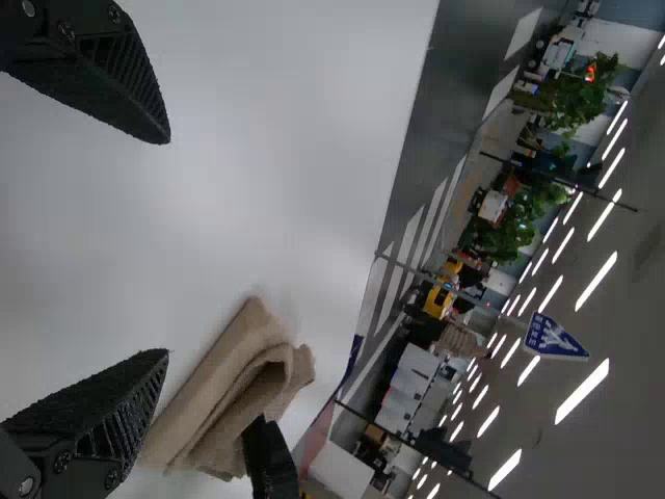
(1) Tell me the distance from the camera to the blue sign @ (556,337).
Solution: 3.29 meters.
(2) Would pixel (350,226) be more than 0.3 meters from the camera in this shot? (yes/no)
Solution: Yes.
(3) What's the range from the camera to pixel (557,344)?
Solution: Somewhere near 3.20 meters.
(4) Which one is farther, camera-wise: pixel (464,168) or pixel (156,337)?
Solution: Pixel (464,168), it's more distant.
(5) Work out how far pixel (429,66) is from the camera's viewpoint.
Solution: It's about 3.15 meters away.
